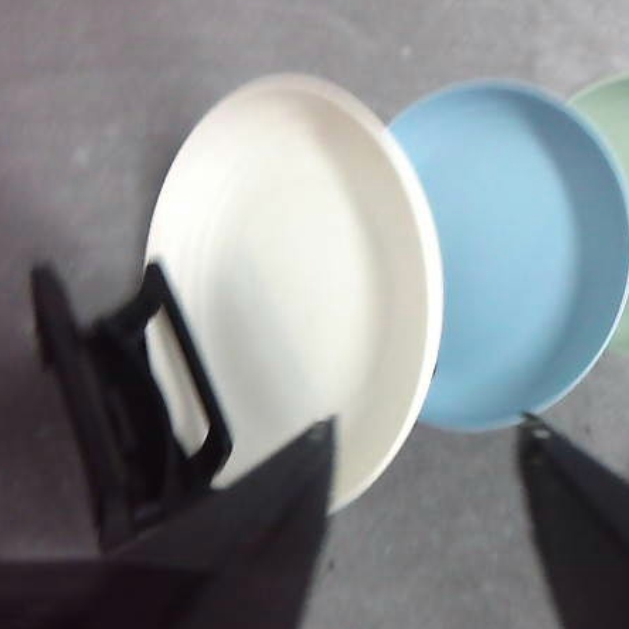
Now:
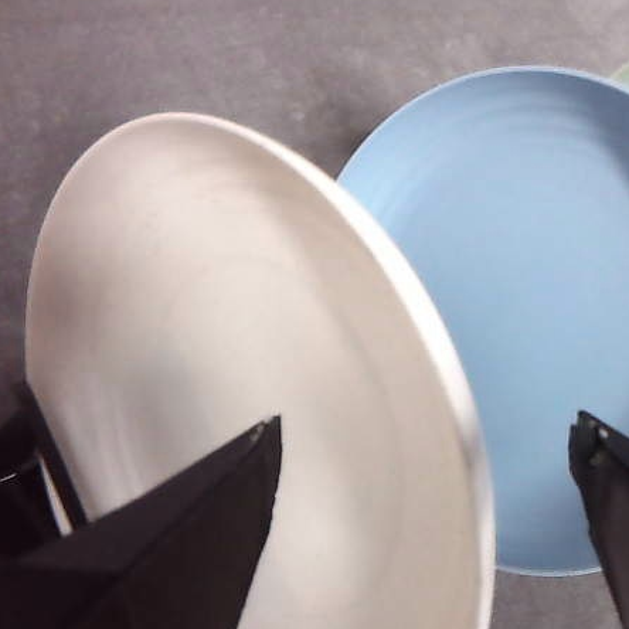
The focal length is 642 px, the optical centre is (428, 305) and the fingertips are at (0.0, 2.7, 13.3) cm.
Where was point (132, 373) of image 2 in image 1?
[220, 271]
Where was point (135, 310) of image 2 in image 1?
[229, 225]
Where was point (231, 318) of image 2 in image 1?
[293, 225]
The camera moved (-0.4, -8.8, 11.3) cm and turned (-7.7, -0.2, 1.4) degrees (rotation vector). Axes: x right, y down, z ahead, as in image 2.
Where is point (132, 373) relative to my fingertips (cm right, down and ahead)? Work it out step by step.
Match in image 1: (220, 271)
Lens distortion: small
With the camera's turn undone = (220, 271) rotated by (7.7, 0.2, -1.4) degrees = (217, 189)
Parallax in y = 189 - 373 = -184 px
Pixels from centre = 189 - 305 = -116 px
Depth = (focal length * move down - pixels from centre * move ahead) / parallax = (642 * (-8.8) - (-116) * 11.3) / (-184) = (-5649.6 - (-1310.8)) / (-184) = -4338.8 / (-184) = 23.6 cm
Right of the camera = (x - centre x) * depth / focal length = (132 - 428) * 23.6 / 642 = -10.9 cm
Down from the camera = (y - centre y) * depth / focal length = (373 - 305) * 23.6 / 642 = 2.5 cm
From the fingertips = (right, down, depth) - fingertips = (-10.9, 2.5, 23.6) - (0.0, 2.7, 13.3) = (-10.9, -0.2, 10.3) cm
Between the fingers? no
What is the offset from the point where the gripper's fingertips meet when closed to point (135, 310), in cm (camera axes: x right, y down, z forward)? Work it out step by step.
Match in image 1: (229, 225)
Lens distortion: small
With the camera's turn undone = (229, 225) rotated by (7.7, 0.2, -1.4) degrees = (223, 141)
Parallax in y = 141 - 310 = -169 px
Pixels from centre = 141 - 305 = -164 px
Depth = (focal length * move down - pixels from centre * move ahead) / parallax = (642 * (-8.8) - (-164) * 11.3) / (-169) = (-5649.6 - (-1853.2)) / (-169) = -3796.4 / (-169) = 22.5 cm
Right of the camera = (x - centre x) * depth / focal length = (135 - 428) * 22.5 / 642 = -10.3 cm
Down from the camera = (y - centre y) * depth / focal length = (310 - 305) * 22.5 / 642 = 0.2 cm
From the fingertips = (right, down, depth) - fingertips = (-10.3, 0.2, 22.5) - (0.0, 2.7, 13.3) = (-10.3, -2.5, 9.2) cm
Between the fingers? no
